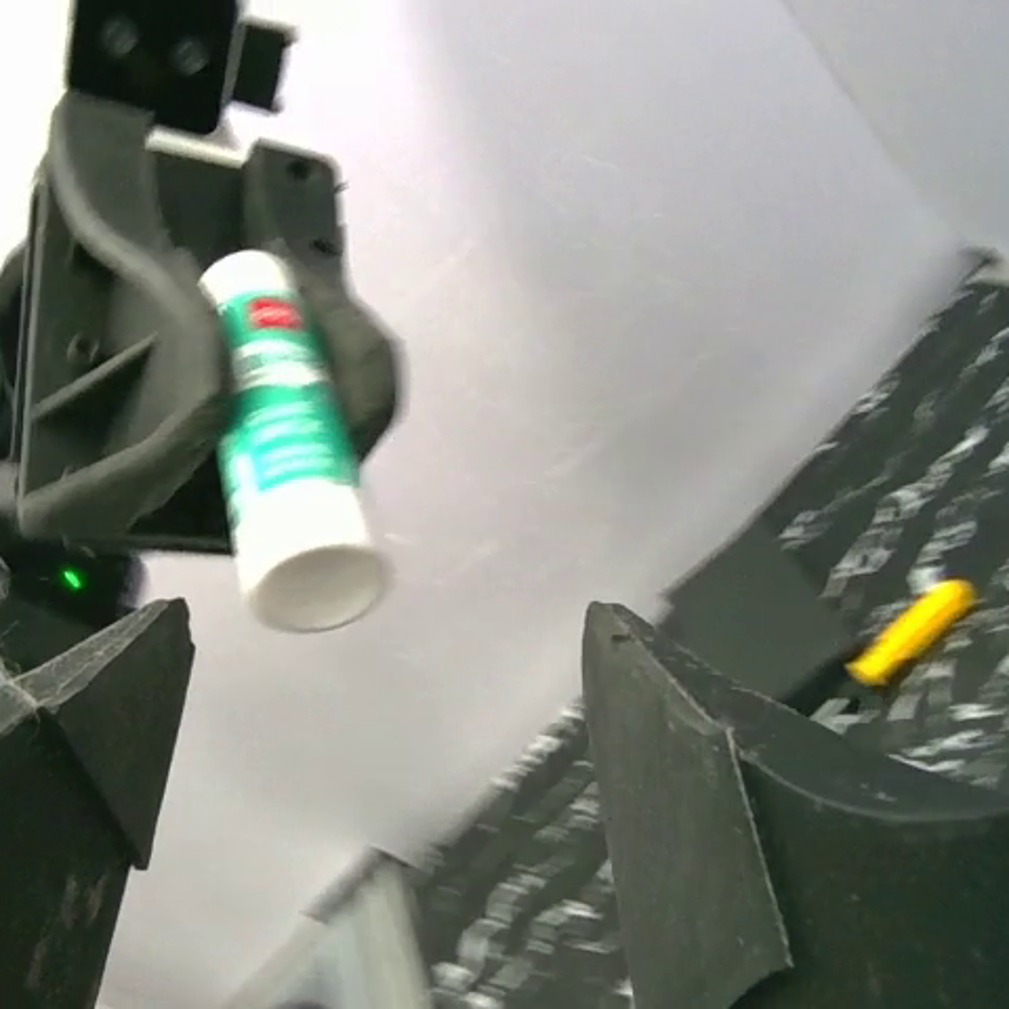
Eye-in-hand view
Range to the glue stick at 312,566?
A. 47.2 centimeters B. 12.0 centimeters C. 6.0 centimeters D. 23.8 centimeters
B
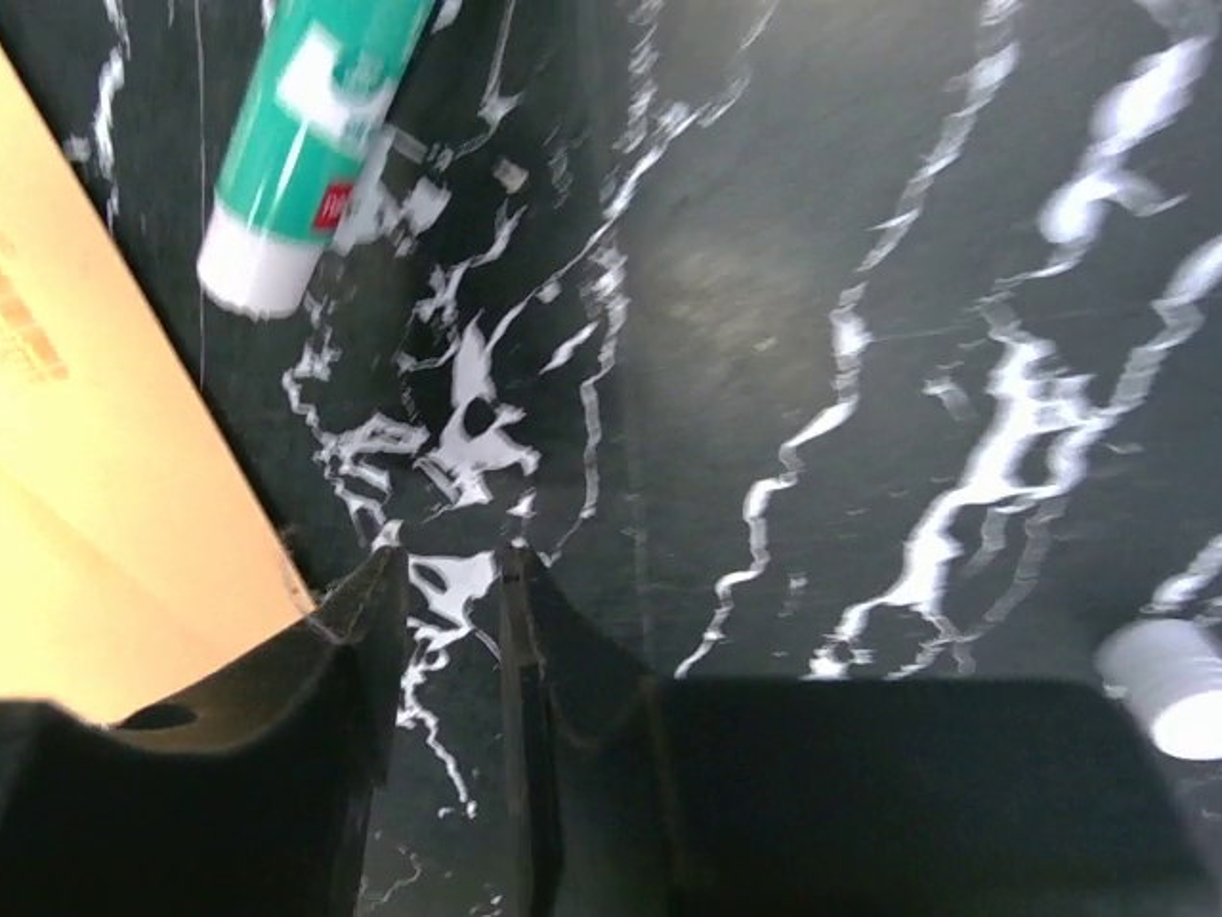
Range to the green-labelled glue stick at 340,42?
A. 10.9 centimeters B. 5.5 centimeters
A
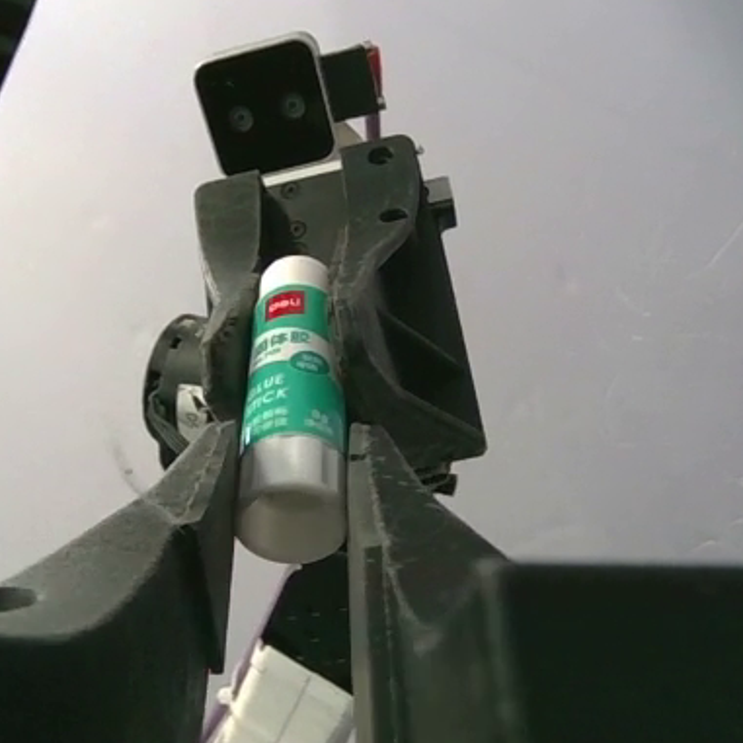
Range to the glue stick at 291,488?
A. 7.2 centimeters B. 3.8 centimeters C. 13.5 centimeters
C
